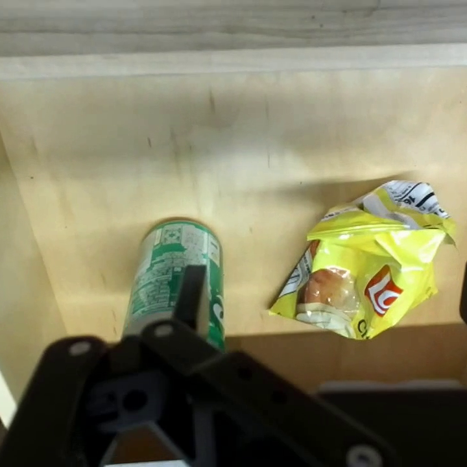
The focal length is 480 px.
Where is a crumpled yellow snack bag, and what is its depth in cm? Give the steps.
Pixel: (377, 265)
Edges: (336, 333), (414, 182)
Size in the image = √((414 − 336)² + (333 − 182)²) = 170 px
Physical size ≈ 10.7 cm
Depth = focal length × physical size ÷ size in the image = 480 × 10.7 ÷ 170 = 30.2 cm
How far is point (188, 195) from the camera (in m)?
0.306
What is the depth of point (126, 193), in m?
0.306
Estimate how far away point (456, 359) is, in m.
0.401
